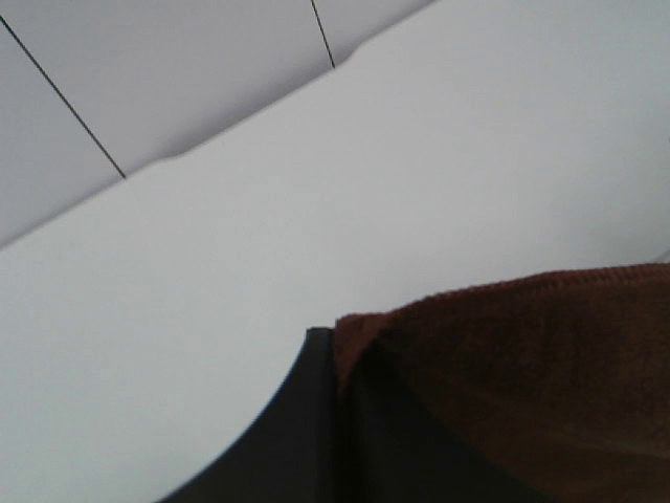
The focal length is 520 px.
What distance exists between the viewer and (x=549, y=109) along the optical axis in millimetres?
651

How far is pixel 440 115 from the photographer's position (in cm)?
71.1

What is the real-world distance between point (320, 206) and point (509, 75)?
1.061ft

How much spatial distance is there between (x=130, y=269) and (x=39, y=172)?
0.794ft

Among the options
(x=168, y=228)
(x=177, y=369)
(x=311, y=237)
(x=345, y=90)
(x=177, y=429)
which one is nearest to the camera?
(x=177, y=429)

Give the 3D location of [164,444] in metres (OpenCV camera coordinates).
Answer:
(-0.161, 0.208, 0.501)

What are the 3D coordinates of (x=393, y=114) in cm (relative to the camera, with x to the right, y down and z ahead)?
(8.7, -16.4, 74.7)

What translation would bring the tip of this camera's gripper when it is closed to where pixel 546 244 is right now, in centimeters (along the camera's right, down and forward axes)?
(21.4, -1.6, 39.9)

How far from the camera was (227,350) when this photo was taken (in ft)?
1.815

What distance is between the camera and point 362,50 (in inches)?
35.35

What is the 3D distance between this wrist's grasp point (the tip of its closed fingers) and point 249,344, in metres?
0.448

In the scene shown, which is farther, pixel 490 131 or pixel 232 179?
pixel 232 179

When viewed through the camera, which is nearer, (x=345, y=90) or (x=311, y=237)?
(x=311, y=237)

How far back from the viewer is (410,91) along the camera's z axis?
0.771 meters

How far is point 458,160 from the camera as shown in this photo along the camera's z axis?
2.102 feet

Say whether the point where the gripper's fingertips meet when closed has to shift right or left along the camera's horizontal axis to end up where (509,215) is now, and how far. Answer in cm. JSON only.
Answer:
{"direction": "right", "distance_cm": 19.0}

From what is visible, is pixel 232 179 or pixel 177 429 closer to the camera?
pixel 177 429

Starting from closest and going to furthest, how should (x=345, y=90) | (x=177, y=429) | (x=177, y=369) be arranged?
(x=177, y=429) < (x=177, y=369) < (x=345, y=90)

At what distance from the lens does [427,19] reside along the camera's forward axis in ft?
2.945

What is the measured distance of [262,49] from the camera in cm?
84.0

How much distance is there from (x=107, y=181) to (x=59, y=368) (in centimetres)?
33.8

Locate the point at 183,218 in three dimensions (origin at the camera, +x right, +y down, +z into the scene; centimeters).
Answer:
(-21.3, -1.4, 74.0)

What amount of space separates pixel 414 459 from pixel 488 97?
70.0 cm

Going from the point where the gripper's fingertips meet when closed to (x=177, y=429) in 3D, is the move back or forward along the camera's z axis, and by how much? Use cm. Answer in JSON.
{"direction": "forward", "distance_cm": 38.7}

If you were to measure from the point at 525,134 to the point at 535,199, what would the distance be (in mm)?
111

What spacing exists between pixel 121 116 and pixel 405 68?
44.5cm

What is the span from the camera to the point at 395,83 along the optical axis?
0.799m
